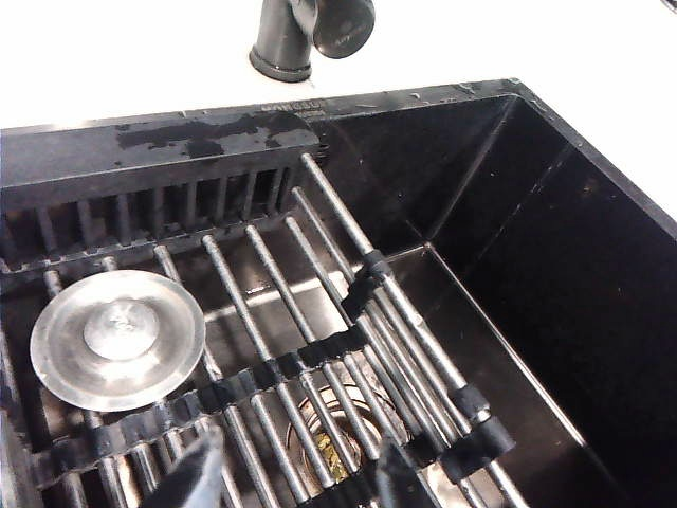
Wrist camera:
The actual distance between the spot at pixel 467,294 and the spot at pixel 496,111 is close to 0.204 m.
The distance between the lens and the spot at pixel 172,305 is 0.281 m.
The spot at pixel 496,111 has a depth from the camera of 0.445 m.
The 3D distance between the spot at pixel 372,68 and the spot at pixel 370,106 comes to 0.070 m.
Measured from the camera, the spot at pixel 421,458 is 0.276 m away.
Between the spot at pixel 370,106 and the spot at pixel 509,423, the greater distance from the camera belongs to the spot at pixel 509,423.
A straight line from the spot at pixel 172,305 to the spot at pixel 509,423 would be 0.342 m long.
